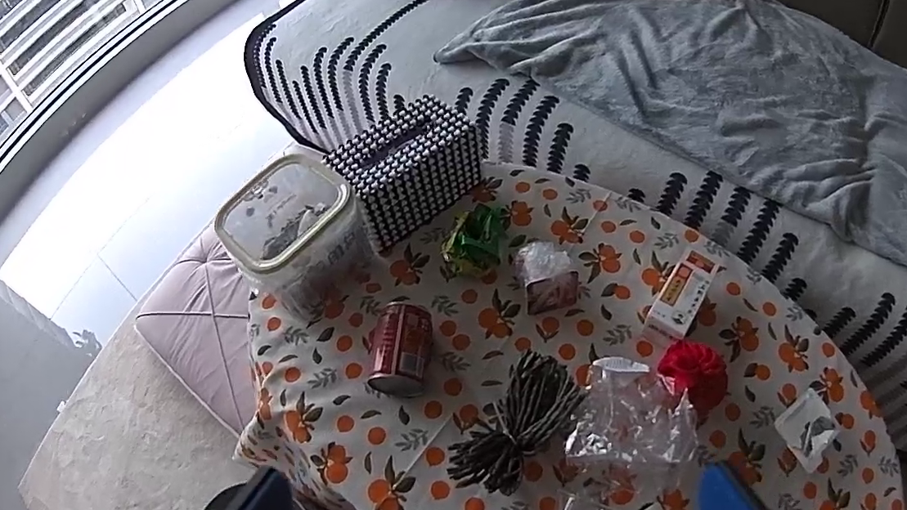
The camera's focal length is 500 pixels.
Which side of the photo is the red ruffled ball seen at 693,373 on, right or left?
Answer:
Right.
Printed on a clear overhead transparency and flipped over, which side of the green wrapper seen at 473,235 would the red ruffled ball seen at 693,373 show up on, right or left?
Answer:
Left.
